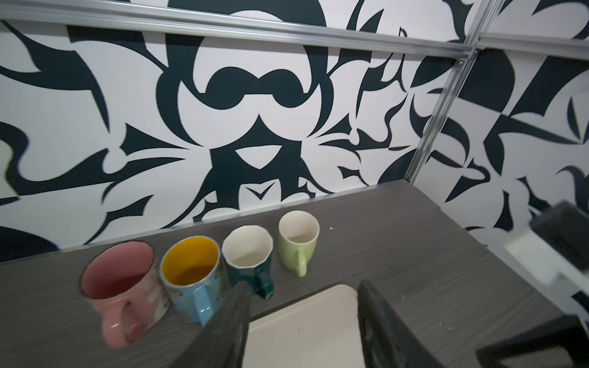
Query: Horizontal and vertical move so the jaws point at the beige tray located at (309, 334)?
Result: 0.016 m right, then 0.307 m down.
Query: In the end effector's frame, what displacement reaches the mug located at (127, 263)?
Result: 0.279 m left, then 0.180 m down, then 0.180 m forward.
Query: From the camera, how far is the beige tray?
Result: 0.362 m.
